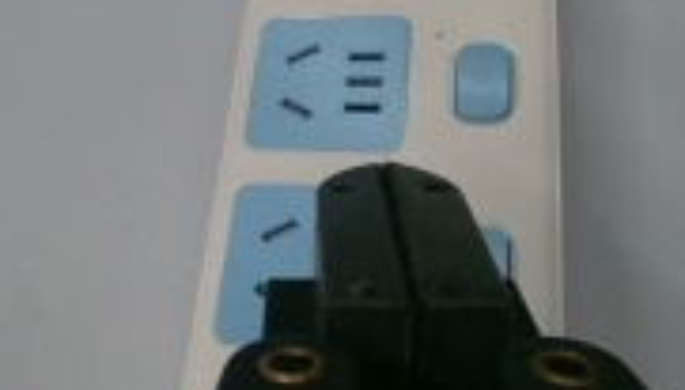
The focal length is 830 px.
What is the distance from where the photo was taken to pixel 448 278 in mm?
79

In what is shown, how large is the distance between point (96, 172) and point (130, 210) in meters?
0.016

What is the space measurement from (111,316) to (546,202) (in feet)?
0.340

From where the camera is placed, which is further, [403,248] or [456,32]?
[456,32]

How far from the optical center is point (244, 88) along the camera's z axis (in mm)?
181

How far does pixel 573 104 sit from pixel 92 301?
0.412ft

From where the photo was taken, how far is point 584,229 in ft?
0.621

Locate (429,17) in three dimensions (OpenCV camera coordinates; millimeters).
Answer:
(19, -40, 182)

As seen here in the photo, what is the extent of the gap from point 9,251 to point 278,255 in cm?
8.3

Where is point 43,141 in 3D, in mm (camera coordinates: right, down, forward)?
(-81, -14, 218)

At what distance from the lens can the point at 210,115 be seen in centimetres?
21.3

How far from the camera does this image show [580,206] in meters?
0.192

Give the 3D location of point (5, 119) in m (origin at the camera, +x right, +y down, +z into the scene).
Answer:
(-0.093, -0.021, 0.222)

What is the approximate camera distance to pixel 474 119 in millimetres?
170

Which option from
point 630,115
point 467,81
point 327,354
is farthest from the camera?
point 630,115

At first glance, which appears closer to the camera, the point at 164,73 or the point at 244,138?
the point at 244,138

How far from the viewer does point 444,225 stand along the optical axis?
0.089 meters

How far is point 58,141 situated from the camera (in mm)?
217

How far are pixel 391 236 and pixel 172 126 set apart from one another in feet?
0.451

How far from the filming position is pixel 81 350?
192 millimetres

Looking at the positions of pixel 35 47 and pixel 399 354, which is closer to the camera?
pixel 399 354

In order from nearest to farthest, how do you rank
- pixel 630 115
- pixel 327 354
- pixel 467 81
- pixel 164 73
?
pixel 327 354
pixel 467 81
pixel 630 115
pixel 164 73

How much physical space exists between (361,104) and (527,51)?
0.122 ft
